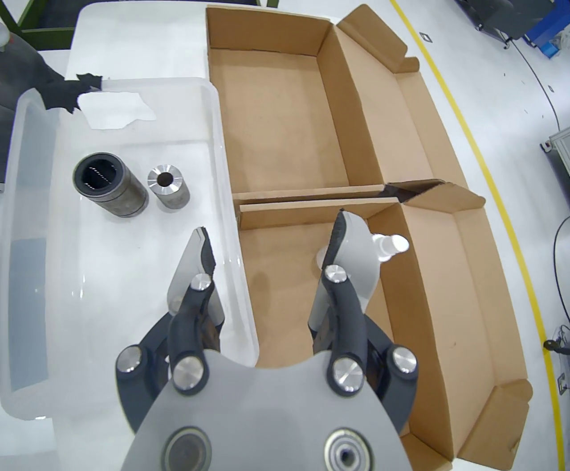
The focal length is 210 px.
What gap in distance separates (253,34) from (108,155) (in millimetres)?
317

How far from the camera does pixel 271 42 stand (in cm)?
36.6

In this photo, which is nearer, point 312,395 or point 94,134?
point 312,395

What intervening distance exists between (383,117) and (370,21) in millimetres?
191

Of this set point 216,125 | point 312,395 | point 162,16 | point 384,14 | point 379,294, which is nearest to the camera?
point 312,395

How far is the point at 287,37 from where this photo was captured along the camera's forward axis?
362mm

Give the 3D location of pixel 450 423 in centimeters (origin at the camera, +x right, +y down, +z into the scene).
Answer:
(20.1, 22.7, 22.0)

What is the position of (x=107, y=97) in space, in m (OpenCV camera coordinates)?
(-0.184, -0.140, 0.218)

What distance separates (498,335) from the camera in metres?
0.337

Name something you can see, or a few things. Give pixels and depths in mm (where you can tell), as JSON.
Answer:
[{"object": "silver bushing", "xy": [168, 187], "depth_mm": 240}, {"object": "black cylindrical bearing", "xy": [109, 185]}, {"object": "white bottle", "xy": [389, 245], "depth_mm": 178}]

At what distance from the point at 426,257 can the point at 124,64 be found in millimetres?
545

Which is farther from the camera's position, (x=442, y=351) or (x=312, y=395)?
(x=442, y=351)

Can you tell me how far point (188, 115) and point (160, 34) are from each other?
0.238 meters

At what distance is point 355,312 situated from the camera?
74 mm

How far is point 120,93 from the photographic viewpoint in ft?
0.715

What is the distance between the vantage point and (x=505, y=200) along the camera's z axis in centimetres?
139.5

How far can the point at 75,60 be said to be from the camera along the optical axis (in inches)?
12.26

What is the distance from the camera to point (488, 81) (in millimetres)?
1804
